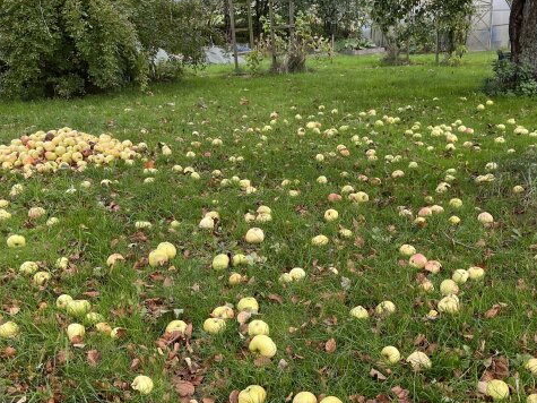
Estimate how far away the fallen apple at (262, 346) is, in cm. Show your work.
Edges: (248, 347), (276, 347)
True size ≈ 14.1 cm
Size in pixels = 276 - 248 = 28 px
Focal length ≈ 500 px
Depth = focal length · true size / size in pixels = 500 · 14.1 / 28 = 251.8 cm
